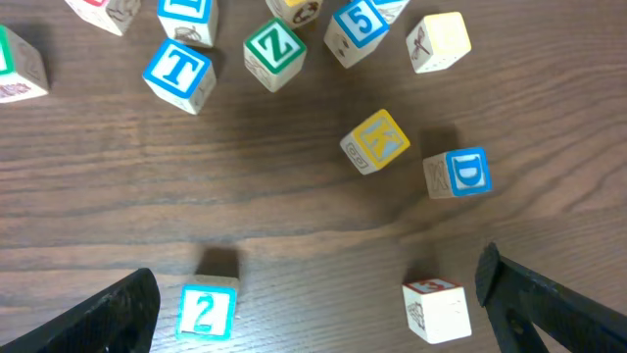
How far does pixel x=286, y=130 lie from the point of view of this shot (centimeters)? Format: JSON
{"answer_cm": 22.6}

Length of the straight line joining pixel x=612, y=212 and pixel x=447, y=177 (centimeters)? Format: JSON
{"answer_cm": 17.4}

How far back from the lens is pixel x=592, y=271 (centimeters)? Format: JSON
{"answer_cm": 25.5}

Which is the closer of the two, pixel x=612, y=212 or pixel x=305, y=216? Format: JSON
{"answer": "pixel x=305, y=216"}

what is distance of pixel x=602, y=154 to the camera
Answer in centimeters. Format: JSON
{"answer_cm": 27.2}

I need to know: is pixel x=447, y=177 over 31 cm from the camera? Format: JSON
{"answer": false}

